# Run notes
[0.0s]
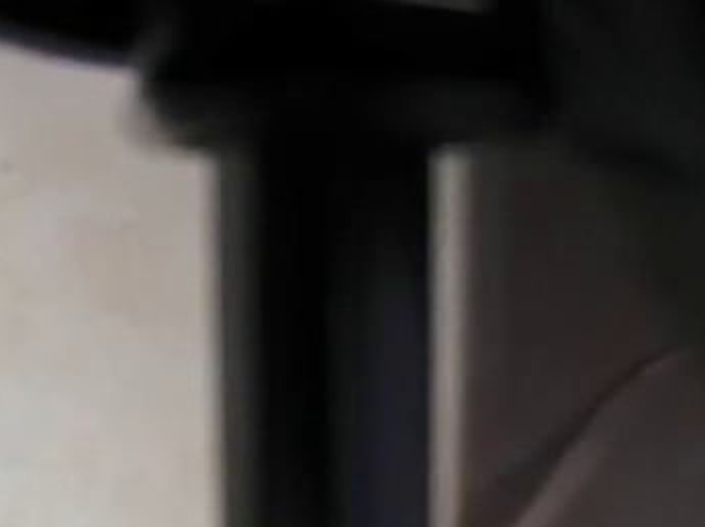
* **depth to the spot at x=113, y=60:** 9.1 cm
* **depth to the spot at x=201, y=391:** 9.1 cm
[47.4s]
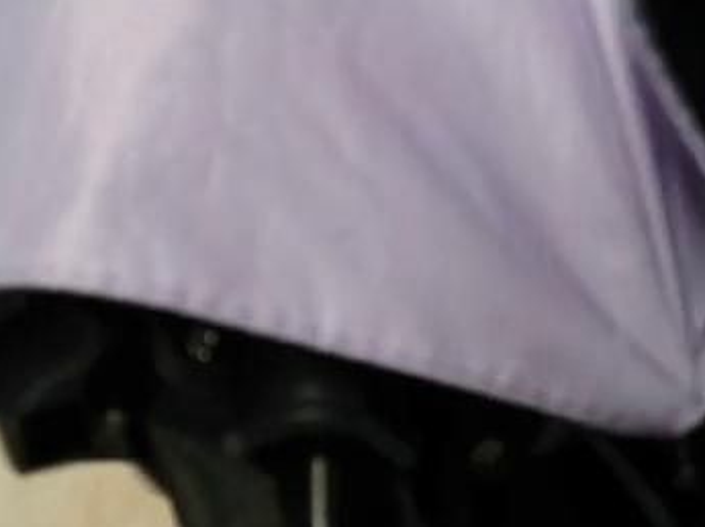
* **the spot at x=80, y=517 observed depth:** 24.1 cm
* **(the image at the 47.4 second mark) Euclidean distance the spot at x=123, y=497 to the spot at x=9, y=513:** 2.8 cm
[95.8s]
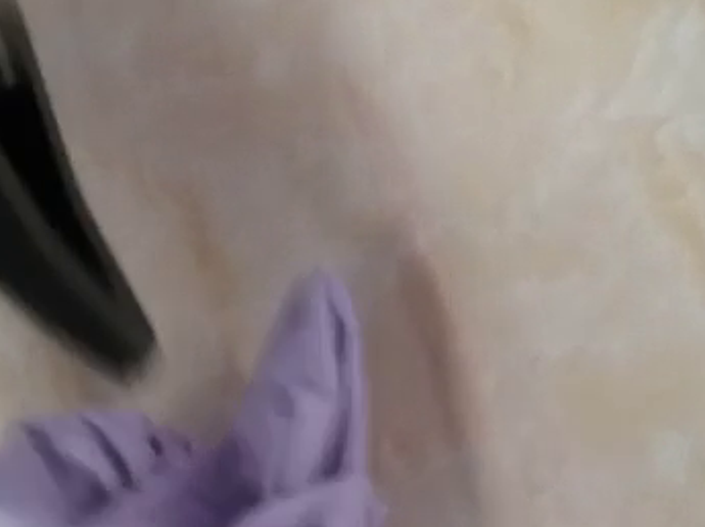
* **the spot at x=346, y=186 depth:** 31.6 cm
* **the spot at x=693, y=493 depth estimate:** 27.1 cm
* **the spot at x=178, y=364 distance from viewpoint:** 28.9 cm
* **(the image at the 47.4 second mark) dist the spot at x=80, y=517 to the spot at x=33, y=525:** 1.1 cm
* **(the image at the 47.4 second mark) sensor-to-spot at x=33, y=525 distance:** 23.7 cm
